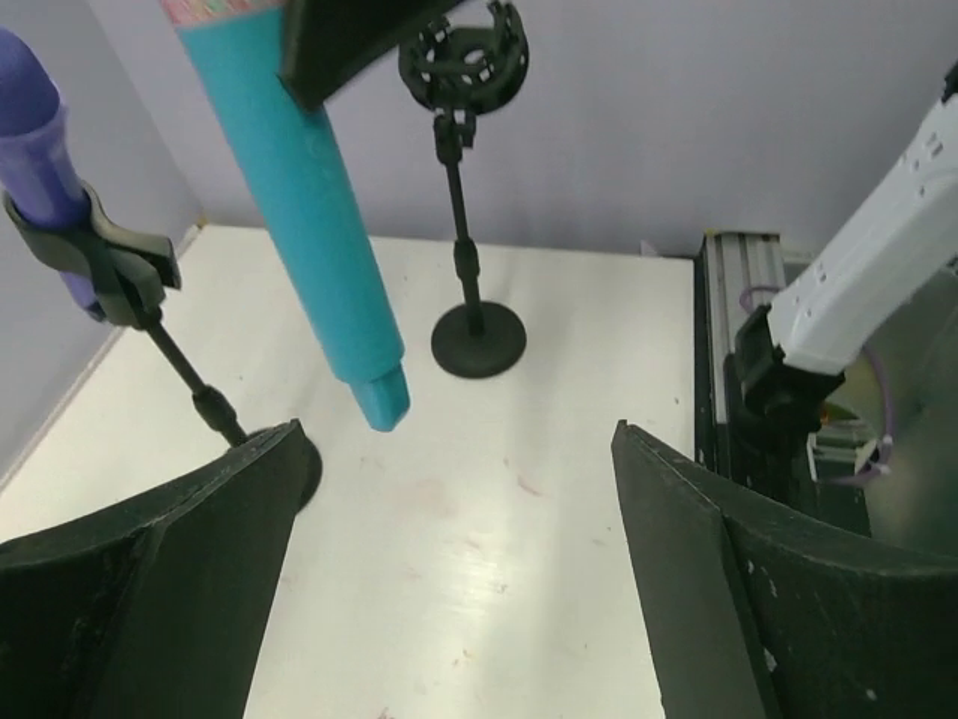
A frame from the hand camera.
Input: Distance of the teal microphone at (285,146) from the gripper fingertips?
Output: 111 mm
